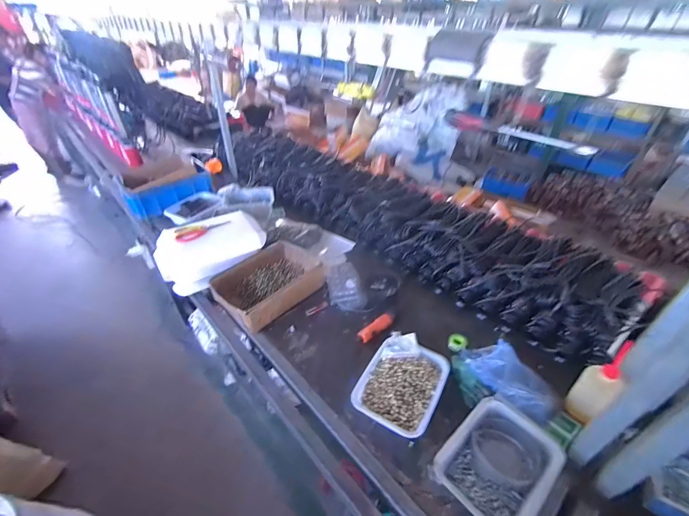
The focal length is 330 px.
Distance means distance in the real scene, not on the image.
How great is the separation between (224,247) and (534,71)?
1056 mm

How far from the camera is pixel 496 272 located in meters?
1.132

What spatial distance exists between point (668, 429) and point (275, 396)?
0.828 meters

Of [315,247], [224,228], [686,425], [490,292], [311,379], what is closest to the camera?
[686,425]

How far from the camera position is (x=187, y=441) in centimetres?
179.6

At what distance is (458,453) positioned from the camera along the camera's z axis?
774mm

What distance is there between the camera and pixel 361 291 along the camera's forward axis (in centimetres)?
116.4

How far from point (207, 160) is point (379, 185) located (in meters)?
1.235

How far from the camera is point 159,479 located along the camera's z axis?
1.729 metres

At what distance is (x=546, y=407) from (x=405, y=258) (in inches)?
26.06

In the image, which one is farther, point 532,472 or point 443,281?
point 443,281

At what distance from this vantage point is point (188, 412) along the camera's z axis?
1883 mm

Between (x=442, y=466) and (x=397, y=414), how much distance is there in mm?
141

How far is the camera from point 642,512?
2.177ft

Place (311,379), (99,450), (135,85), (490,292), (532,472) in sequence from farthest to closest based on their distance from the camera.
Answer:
1. (135,85)
2. (99,450)
3. (490,292)
4. (311,379)
5. (532,472)

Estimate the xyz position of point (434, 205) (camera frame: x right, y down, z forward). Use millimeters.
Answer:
(405, -238, 1480)

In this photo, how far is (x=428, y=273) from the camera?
4.018 ft

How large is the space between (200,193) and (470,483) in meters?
1.673

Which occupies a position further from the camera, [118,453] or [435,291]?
[118,453]

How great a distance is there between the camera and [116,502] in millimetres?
1719

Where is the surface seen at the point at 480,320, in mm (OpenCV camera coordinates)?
(445, 206, 1080)

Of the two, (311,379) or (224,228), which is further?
(224,228)

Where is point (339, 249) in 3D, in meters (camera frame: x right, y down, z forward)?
(-0.022, -0.037, 1.428)
